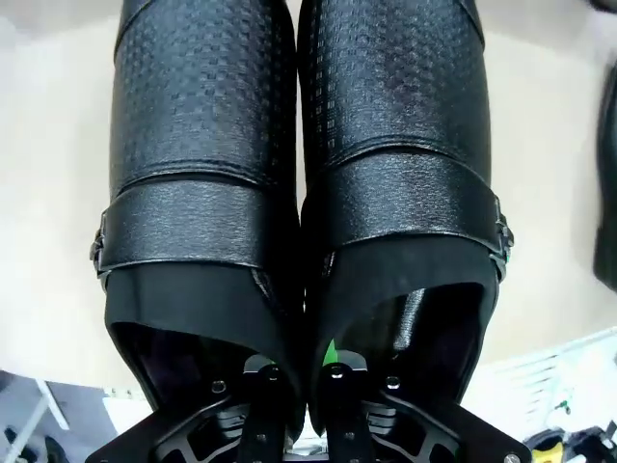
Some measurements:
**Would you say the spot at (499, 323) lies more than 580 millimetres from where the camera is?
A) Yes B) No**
B

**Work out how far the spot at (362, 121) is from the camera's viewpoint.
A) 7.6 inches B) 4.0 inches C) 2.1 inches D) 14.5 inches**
B

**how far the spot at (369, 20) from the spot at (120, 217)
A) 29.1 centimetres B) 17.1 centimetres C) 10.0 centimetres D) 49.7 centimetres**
C

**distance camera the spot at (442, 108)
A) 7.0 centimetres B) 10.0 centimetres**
B

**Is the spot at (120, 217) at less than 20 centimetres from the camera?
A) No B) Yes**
B

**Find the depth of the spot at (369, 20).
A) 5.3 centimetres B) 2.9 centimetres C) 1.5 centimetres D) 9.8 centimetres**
D

